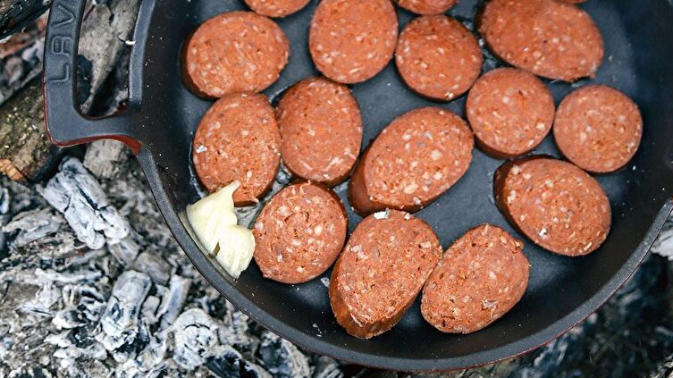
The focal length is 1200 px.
Prompt: please estimate depth for the sausage slice @ (542, 34)
(Unit: metres) Reply in plain English.
Response: Along the camera's viewing axis, the sausage slice @ (542, 34) is 0.555 m out.

Prompt: What distance separates the seasoned sausage piece @ (382, 273) from the camera (metres)? Reply in plain English.
Response: From the viewpoint of this photo, the seasoned sausage piece @ (382, 273) is 0.526 m away.

Prompt: Estimate how far from the lens the spot at pixel (606, 169) is. (Unit: metres) Reply in plain English.
Response: The distance from the camera to the spot at pixel (606, 169) is 0.557 m.

Prompt: Please give distance of the spot at pixel (606, 169) from the seasoned sausage piece @ (382, 273). (Unit: metres) Reply in plain English.
Response: The distance of the spot at pixel (606, 169) from the seasoned sausage piece @ (382, 273) is about 0.116 m.

Prompt: Depth of the spot at pixel (38, 172) from the viewer (metres)? Reply in plain English.
Response: The spot at pixel (38, 172) appears at a camera distance of 0.563 m.

